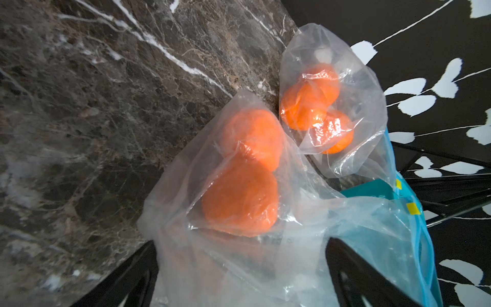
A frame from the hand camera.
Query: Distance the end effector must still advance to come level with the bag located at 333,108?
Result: Approximately 19.9 cm
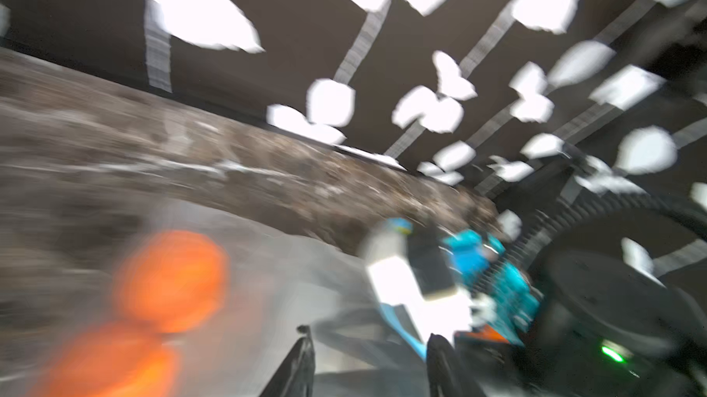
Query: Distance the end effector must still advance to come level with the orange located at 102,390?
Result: Approximately 5.2 cm
